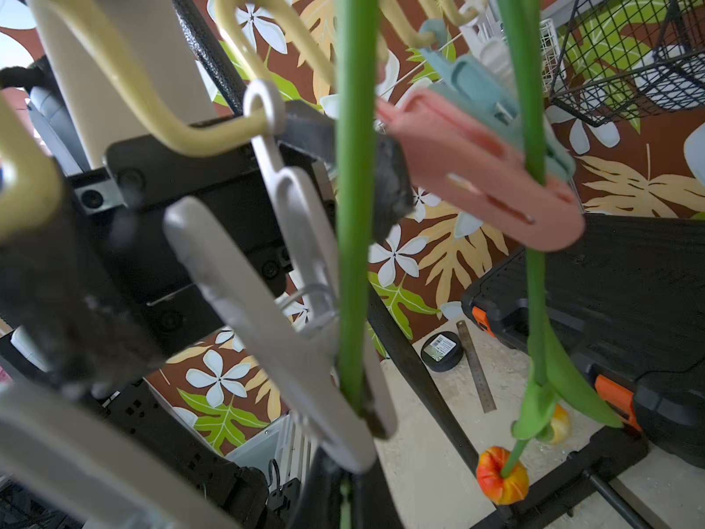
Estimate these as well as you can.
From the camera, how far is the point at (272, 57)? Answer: The distance from the camera to the point at (272, 57) is 21.3 inches.
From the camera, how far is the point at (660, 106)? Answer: The distance from the camera to the point at (660, 106) is 16.2 inches.
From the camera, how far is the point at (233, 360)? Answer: The distance from the camera to the point at (233, 360) is 27.5 inches.
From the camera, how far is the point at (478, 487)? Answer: The distance from the camera to the point at (478, 487) is 15.0 inches.
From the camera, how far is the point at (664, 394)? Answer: The distance from the camera to the point at (664, 394) is 11.2 inches.
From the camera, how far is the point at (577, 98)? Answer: The distance from the camera to the point at (577, 98) is 20.1 inches.
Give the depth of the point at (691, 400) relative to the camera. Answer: The point at (691, 400) is at a depth of 10.6 inches.
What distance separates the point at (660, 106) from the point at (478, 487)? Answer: The direct distance between the point at (660, 106) and the point at (478, 487) works out to 20.8 inches.
